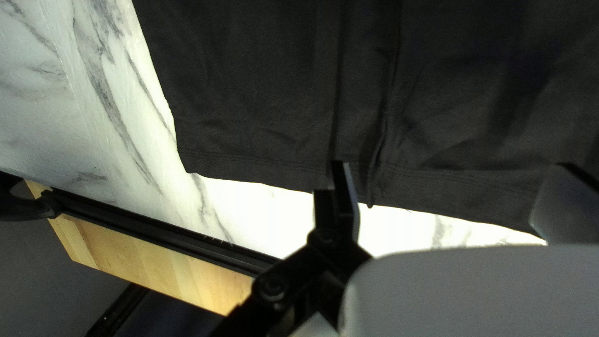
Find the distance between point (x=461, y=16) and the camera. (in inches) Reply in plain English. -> Around 5.9 inches.
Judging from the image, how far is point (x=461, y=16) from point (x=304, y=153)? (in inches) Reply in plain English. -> roughly 4.6 inches
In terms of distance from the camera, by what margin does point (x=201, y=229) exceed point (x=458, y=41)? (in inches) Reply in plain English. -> About 6.3 inches.
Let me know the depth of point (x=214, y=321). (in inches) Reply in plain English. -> I'd estimate 26.0 inches.
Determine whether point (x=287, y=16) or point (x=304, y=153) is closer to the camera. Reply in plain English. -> Going with point (x=287, y=16).
